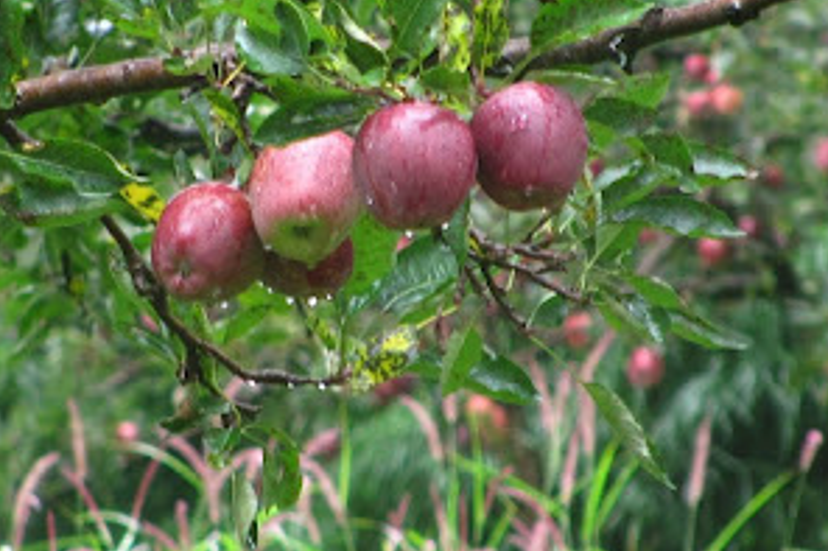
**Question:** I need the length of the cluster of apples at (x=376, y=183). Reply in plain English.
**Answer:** It comes to about 0.26 m.

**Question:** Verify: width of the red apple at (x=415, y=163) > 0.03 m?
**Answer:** yes

